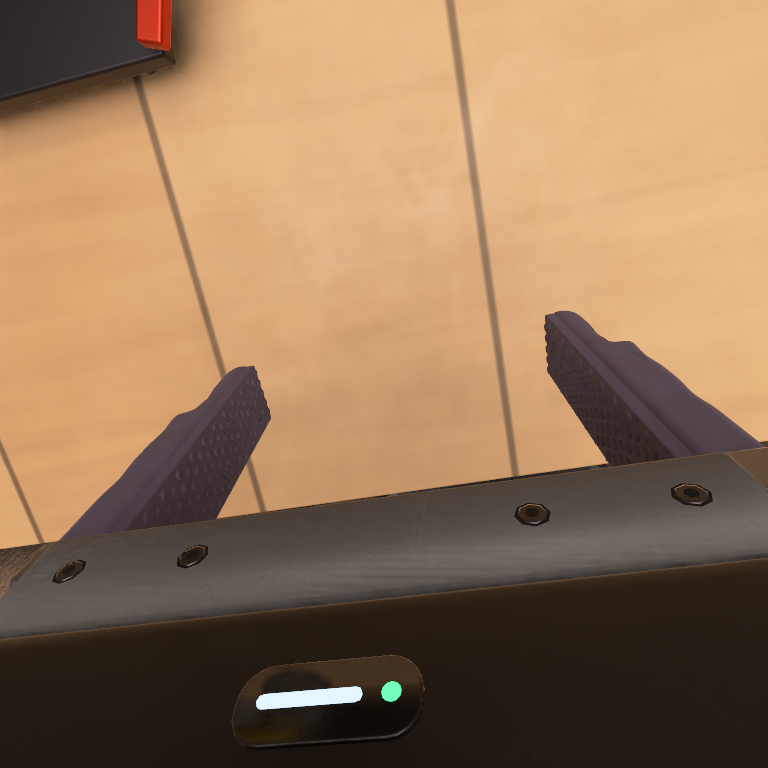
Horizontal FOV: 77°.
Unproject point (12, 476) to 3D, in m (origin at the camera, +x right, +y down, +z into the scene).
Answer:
(-0.275, 0.068, 0.355)

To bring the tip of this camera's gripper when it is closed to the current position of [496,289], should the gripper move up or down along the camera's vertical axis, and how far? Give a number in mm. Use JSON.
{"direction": "up", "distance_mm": 52}

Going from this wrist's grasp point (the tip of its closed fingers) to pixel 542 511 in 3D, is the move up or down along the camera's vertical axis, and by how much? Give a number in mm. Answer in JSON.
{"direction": "down", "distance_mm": 23}

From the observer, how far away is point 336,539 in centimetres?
7.0

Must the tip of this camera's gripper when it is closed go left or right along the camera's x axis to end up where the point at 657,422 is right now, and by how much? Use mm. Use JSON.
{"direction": "right", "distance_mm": 51}

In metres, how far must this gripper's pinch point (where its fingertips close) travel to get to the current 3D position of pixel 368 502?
0.113

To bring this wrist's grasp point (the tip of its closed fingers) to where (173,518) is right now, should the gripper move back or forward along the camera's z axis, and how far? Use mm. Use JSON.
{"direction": "back", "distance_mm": 66}

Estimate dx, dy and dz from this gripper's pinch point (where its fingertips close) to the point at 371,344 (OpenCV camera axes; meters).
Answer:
(-0.014, -0.020, 0.122)

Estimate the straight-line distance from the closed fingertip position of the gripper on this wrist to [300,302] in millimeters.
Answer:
140

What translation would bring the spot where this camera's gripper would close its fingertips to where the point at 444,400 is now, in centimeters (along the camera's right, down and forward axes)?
(3.4, 1.7, 12.9)

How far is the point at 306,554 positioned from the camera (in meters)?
0.068

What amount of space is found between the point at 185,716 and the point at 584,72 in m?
0.317

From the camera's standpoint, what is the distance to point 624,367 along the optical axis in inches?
4.81

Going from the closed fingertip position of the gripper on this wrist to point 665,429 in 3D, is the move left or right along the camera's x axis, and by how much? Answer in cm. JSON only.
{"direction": "right", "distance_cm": 5.1}

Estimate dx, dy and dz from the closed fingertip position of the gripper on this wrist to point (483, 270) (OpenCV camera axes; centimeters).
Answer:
(5.4, -6.3, 10.4)

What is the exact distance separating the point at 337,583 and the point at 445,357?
252 millimetres

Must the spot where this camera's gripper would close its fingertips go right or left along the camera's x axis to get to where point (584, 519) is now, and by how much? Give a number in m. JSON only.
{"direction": "right", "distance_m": 0.020}

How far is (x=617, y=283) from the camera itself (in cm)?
28.6

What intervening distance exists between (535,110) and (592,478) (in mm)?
260

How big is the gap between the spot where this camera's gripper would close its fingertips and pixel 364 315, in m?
0.125
